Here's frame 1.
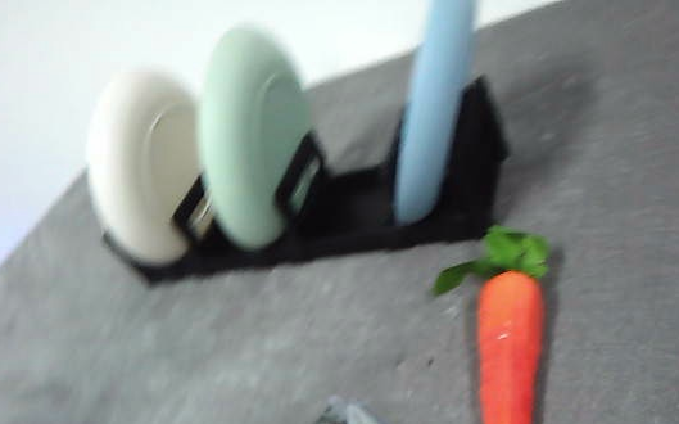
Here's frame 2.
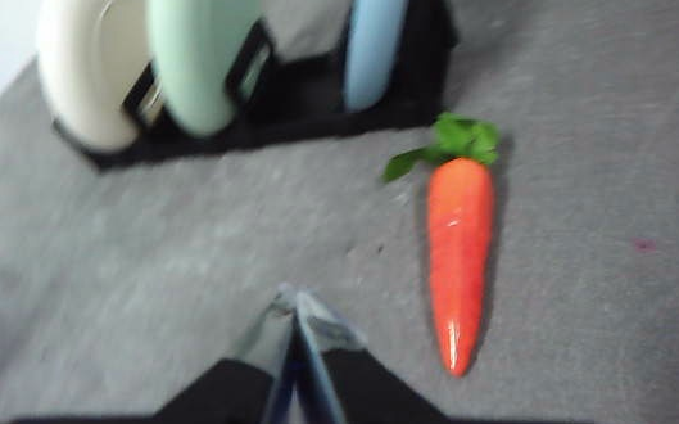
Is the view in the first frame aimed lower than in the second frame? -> no
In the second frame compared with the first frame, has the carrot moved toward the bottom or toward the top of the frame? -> toward the top
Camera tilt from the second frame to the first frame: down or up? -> up
